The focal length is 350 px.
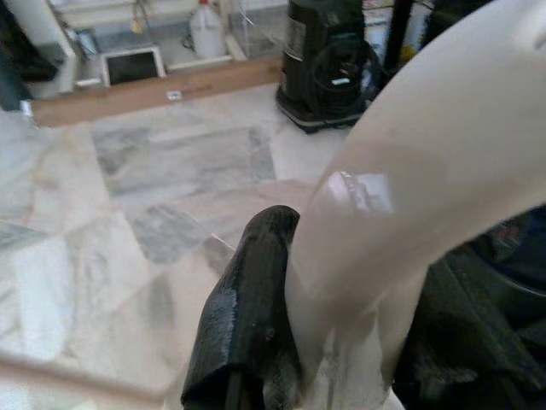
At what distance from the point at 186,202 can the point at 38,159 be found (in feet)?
1.861

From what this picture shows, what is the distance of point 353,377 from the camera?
62 mm

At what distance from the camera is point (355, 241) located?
0.212ft

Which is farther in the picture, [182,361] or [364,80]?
[364,80]

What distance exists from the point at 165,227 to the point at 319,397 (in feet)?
2.985

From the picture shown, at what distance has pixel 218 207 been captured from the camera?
0.956 meters

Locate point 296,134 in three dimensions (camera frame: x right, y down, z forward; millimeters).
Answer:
(77, -219, 1163)

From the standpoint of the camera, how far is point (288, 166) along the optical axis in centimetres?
105.7

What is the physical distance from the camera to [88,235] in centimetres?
91.8

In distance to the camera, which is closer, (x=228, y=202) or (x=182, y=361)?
(x=182, y=361)

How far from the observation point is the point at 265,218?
0.259 ft

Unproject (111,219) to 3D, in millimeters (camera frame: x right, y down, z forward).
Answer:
(-452, 56, 947)

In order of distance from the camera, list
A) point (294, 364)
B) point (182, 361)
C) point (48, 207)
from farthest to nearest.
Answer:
point (48, 207)
point (182, 361)
point (294, 364)

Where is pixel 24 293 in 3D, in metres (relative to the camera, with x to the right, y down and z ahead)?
(-0.605, 0.230, 0.823)

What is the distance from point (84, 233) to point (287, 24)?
0.868m

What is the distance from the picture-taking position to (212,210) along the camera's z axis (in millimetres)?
953

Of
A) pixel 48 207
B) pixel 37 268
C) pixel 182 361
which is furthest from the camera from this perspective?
pixel 48 207

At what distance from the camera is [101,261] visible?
86.4 centimetres

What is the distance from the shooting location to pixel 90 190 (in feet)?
3.360

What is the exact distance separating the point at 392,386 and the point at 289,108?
1.150 metres

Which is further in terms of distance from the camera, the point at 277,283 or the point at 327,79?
the point at 327,79

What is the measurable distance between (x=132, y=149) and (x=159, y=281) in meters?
0.519

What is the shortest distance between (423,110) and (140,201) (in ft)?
3.322
